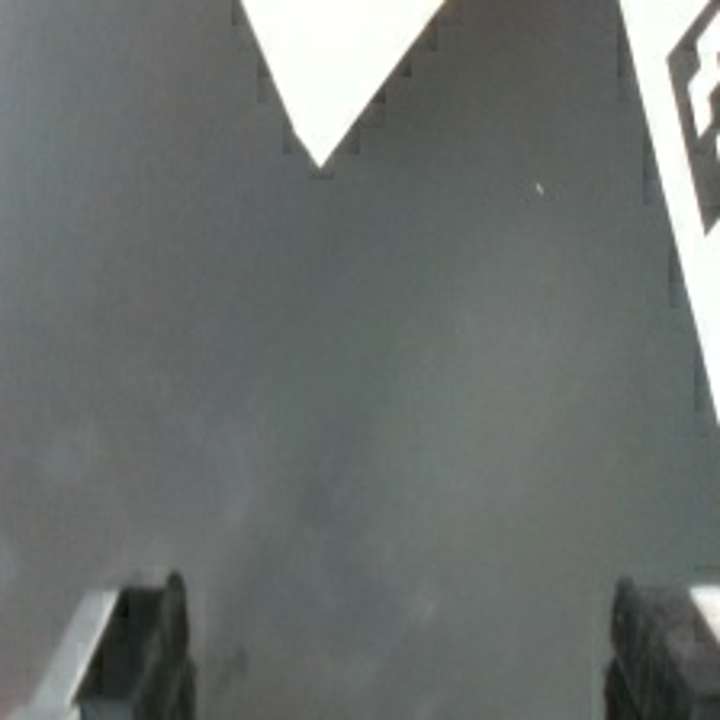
- What's the z-distance of the point at x=184, y=332 from the camera? No need to be exact. Tell me briefly.
- Estimated at 156 mm.
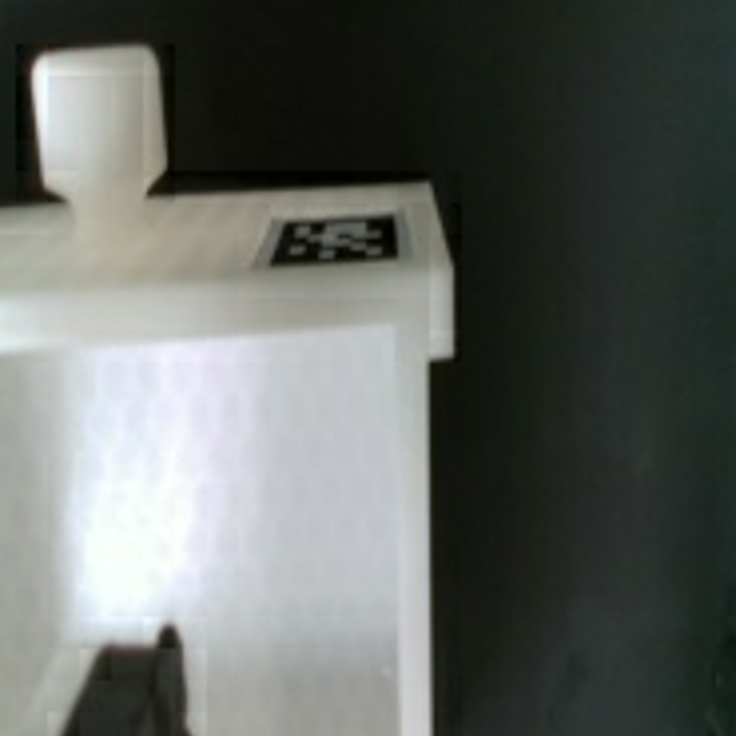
- What's the z-distance of the point at x=618, y=539 from the camera? No need to be exact. Tell me briefly.
- Estimated at 144 mm.
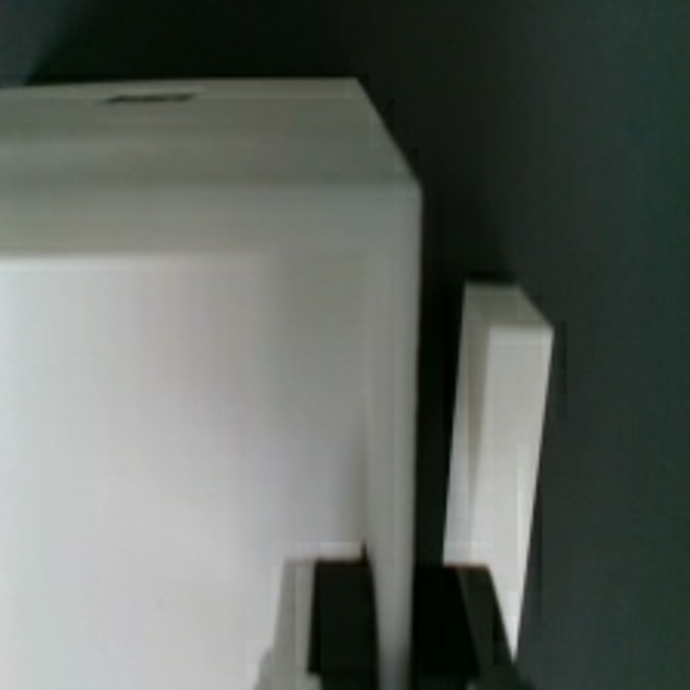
- What's the z-distance of the point at x=170, y=72 from the camera? No need to be exact. Tell me briefly.
- Estimated at 166 mm.
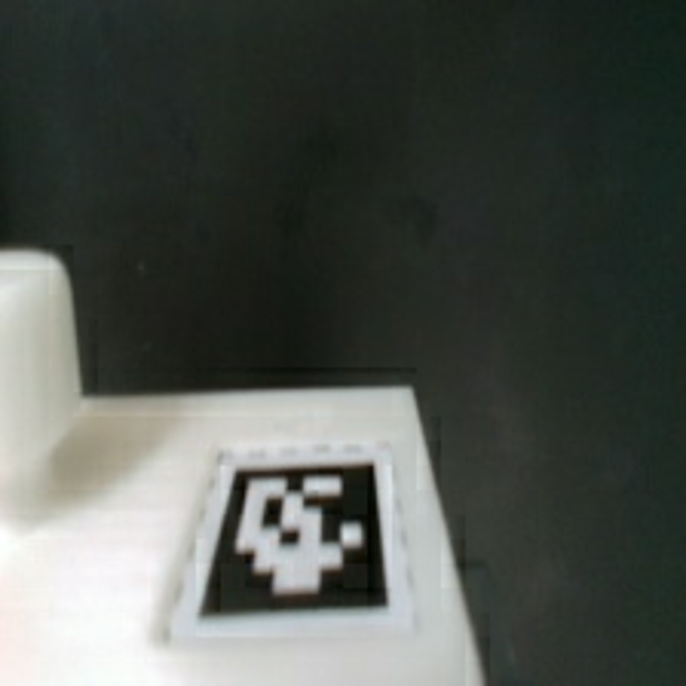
- What's the z-distance of the point at x=488, y=130 from the camera? No need to be exact. Tell me briefly.
- Estimated at 125 mm.
